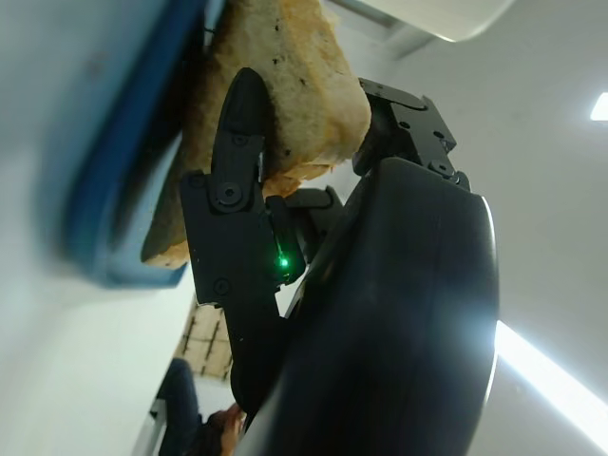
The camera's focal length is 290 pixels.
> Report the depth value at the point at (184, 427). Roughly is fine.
4 feet
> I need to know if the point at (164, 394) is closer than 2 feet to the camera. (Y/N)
N
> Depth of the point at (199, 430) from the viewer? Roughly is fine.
4 feet
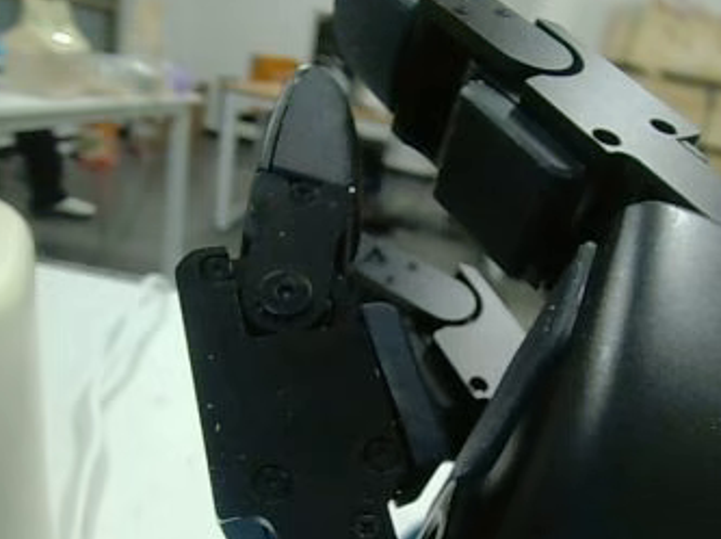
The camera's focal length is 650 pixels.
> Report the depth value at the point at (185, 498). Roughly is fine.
1 foot
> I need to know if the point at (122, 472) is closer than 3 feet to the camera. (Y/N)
Y
